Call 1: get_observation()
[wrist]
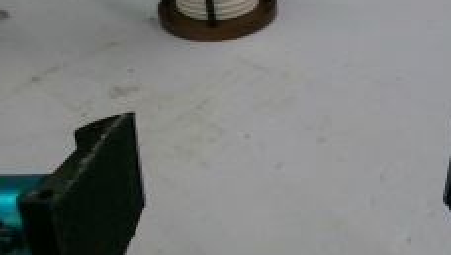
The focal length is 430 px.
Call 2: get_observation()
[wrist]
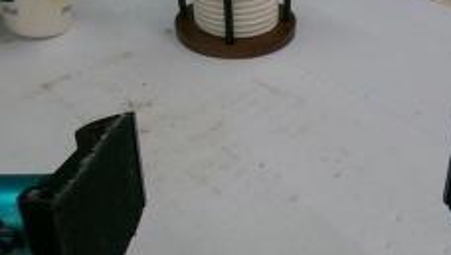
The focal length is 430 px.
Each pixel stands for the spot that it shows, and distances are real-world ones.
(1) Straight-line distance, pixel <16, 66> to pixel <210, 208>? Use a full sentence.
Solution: In the real scene, pixel <16, 66> and pixel <210, 208> are separated by 22.2 centimeters, point to point.
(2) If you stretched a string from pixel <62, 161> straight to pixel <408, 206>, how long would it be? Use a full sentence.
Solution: Pixel <408, 206> lies at a distance from pixel <62, 161> of about 20.2 centimeters.
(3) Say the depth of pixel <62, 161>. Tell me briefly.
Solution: In camera coordinates, pixel <62, 161> has a depth of 26.6 centimeters.
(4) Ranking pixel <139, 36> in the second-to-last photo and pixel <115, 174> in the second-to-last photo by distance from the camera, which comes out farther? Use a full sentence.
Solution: Of pixel <139, 36> in the second-to-last photo and pixel <115, 174> in the second-to-last photo, the one farther from the camera is pixel <139, 36> in the second-to-last photo.
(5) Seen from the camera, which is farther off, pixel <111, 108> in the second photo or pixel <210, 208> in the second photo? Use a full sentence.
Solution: From the camera's viewpoint, the farther of pixel <111, 108> in the second photo and pixel <210, 208> in the second photo is pixel <111, 108> in the second photo.
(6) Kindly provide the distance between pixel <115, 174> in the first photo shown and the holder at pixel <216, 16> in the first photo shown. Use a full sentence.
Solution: A string stretched from pixel <115, 174> in the first photo shown to the holder at pixel <216, 16> in the first photo shown would measure 28.5 centimeters.
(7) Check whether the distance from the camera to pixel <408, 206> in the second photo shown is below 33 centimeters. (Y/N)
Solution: Y
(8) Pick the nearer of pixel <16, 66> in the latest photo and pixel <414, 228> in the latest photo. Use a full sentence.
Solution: Between pixel <16, 66> in the latest photo and pixel <414, 228> in the latest photo, the lens is nearest to pixel <414, 228> in the latest photo.
